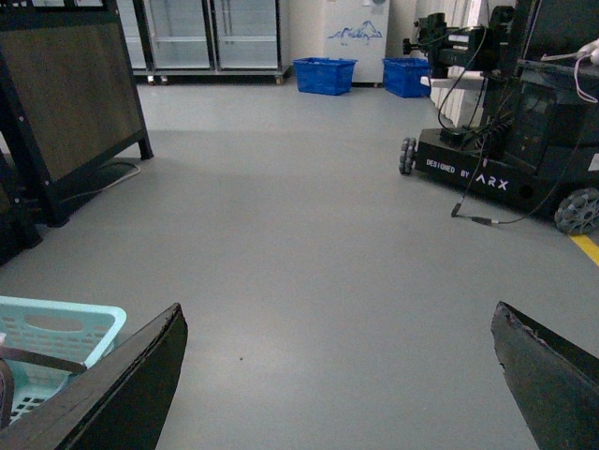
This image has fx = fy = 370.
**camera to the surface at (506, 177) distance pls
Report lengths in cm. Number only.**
128.7

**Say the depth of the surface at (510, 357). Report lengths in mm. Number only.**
90

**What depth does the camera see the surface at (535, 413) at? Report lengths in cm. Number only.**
8.3

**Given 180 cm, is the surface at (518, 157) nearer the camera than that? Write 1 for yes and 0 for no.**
1

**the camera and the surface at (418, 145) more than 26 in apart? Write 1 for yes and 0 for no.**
1

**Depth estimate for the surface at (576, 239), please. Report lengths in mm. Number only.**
1176

